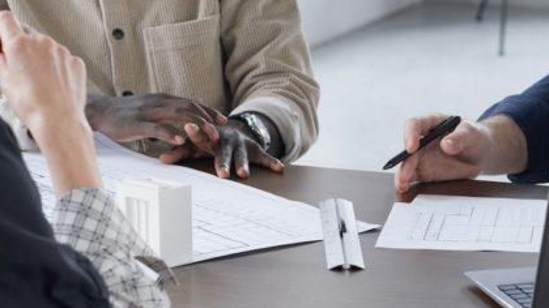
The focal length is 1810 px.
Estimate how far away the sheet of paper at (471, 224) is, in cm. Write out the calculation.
Edges: (384, 222), (544, 227)
Actual size ≈ 19.4 cm
Size in pixels = √((544 - 384)² + (227 - 222)²) = 160 px
Depth = focal length · actual size / size in pixels = 1810 · 19.4 / 160 = 219.5 cm
